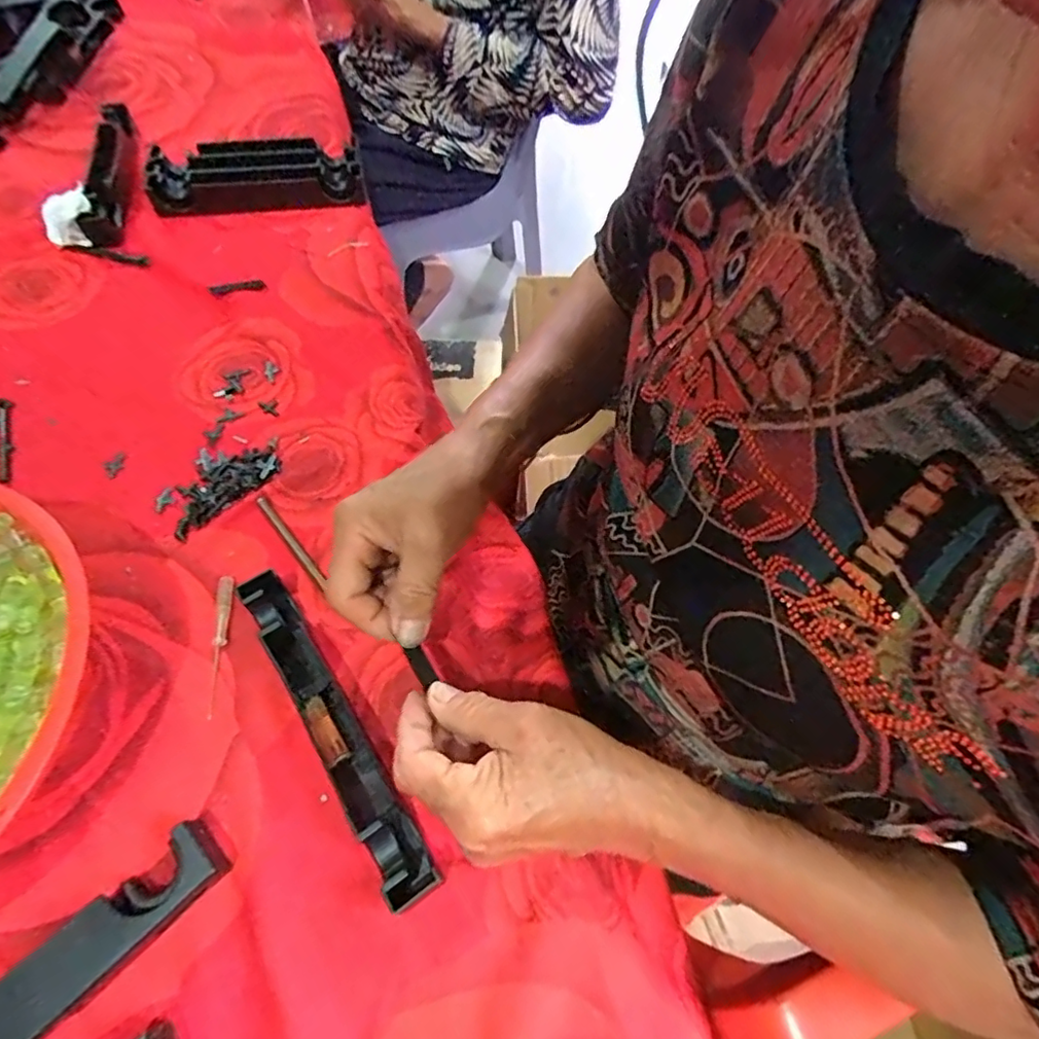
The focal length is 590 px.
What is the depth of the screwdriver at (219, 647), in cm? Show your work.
Opposite edges: (223, 577), (212, 717)
Physical span parallel to the image plane ≈ 8.4 cm
Span in the image = √((223 - 212)² + (717 - 577)²) = 140 px
Depth = focal length · physical span / span in the image = 590 · 8.4 / 140 = 35.4 cm
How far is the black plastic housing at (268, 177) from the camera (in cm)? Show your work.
Opposite edges: (144, 184), (362, 171)
Physical span parallel to the image plane ≈ 21.3 cm
Span in the image = √((362 - 144)² + (184 - 171)²) = 218 px
Depth = focal length · physical span / span in the image = 590 · 21.3 / 218 = 57.6 cm
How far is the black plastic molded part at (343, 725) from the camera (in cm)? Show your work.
Opposite edges: (261, 573), (419, 900)
Physical span parallel to the image plane ≈ 19.5 cm
Span in the image = √((419 - 261)² + (900 - 573)²) = 363 px
Depth = focal length · physical span / span in the image = 590 · 19.5 / 363 = 31.7 cm
